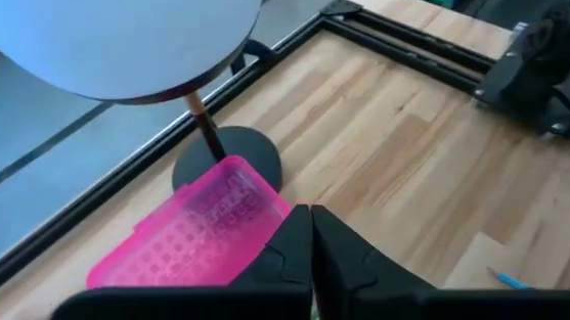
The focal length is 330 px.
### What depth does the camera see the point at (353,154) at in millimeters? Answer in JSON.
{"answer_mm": 481}

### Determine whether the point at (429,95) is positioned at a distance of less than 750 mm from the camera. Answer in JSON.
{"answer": true}

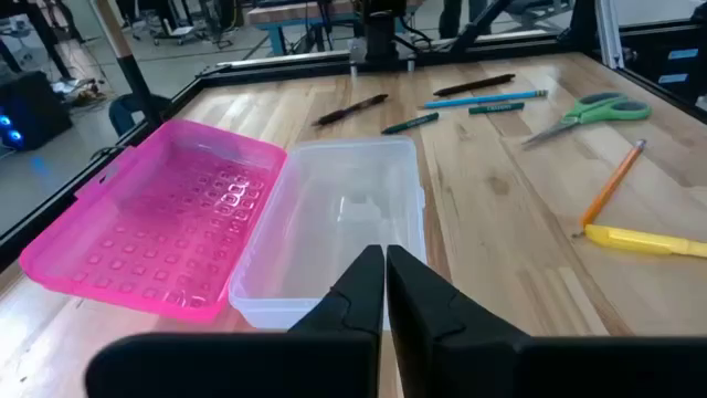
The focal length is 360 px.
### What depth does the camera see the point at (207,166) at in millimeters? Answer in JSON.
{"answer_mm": 385}

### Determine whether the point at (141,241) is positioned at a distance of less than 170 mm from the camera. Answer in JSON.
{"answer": false}

